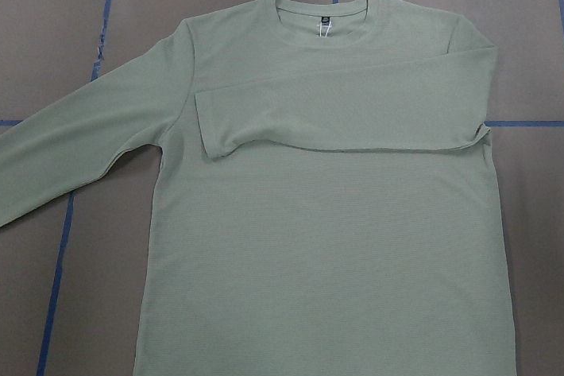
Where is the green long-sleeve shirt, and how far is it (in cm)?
(320, 223), 83.5 cm
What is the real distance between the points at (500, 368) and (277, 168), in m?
0.434
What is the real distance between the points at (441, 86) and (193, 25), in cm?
43.4
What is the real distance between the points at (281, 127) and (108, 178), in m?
0.278
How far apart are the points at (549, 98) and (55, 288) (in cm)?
81.7
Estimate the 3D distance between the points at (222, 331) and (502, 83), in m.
0.594
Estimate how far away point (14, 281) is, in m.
0.800
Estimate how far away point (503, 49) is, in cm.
94.8
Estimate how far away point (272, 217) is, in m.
0.839
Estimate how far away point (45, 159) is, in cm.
86.7
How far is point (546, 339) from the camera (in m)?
0.787
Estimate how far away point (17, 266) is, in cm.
81.0
